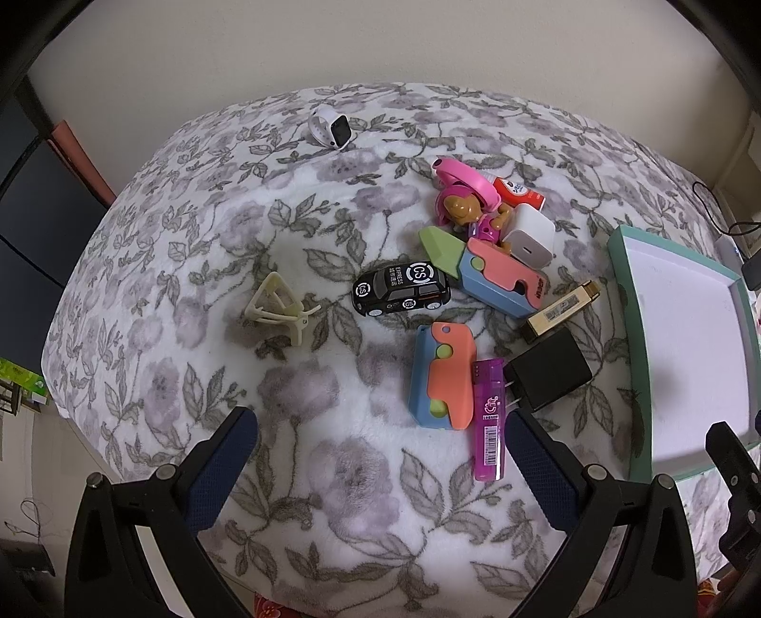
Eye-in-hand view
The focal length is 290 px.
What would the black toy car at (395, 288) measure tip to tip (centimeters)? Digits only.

7.0

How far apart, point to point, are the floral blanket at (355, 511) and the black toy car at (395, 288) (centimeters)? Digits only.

15.7

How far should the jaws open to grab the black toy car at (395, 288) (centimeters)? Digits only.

3.4

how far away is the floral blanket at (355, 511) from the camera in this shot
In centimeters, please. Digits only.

16.9

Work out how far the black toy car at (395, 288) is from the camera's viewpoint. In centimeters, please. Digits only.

20.2

